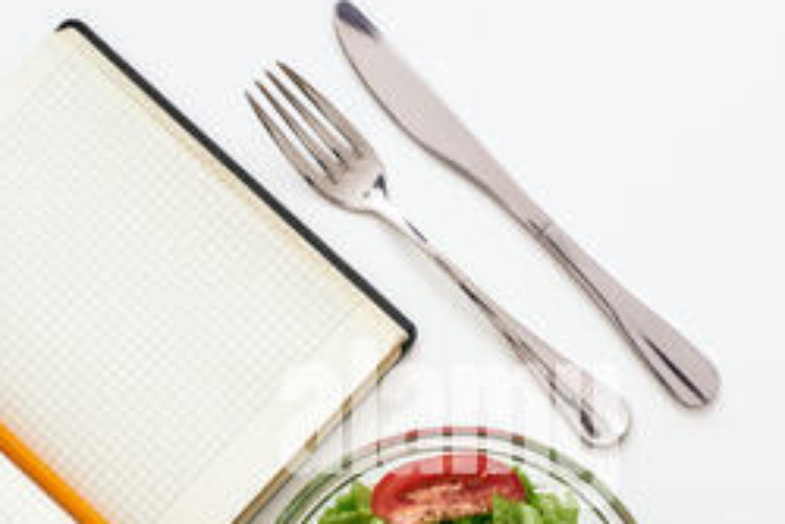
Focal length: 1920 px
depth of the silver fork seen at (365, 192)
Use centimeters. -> 83.1 cm.
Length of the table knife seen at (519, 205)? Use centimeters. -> 23.5 cm.
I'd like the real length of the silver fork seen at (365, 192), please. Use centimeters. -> 21.9 cm.
